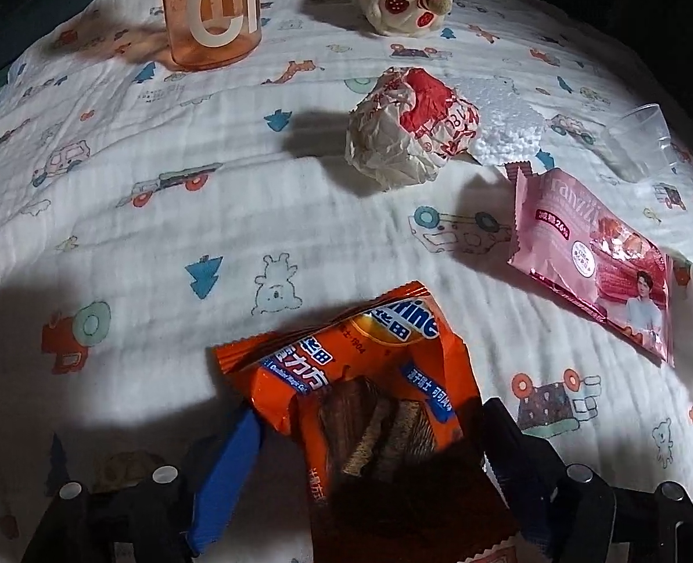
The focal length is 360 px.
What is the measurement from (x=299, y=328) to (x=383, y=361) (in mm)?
41

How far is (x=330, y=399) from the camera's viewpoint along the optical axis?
0.104m

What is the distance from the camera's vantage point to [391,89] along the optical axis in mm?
140

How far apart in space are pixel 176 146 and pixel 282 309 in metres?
0.120

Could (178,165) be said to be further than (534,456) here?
Yes

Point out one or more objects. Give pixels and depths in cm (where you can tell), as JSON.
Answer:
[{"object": "orange bottle", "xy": [211, 3]}, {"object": "pink wrapper", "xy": [597, 259], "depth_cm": 15.5}, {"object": "orange snack wrapper", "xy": [370, 410], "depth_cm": 10.1}, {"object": "crumpled red-and-white paper ball", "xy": [411, 125], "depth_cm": 13.9}]

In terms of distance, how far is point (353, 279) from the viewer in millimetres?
148

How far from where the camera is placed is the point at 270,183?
0.167 m

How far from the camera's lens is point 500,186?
0.602 ft

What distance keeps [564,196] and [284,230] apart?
139mm

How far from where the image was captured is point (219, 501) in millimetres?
71

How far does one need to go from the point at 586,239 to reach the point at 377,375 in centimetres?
13.6

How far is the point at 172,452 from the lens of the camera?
0.109 m

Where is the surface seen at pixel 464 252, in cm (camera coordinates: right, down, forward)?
(5.4, -1.4, 15.9)

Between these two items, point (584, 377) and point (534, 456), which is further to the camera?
point (584, 377)

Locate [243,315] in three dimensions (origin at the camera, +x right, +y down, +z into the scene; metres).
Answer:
(-0.041, 0.013, 0.137)

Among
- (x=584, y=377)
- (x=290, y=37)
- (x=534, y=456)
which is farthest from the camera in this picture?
(x=290, y=37)

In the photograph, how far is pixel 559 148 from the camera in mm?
213
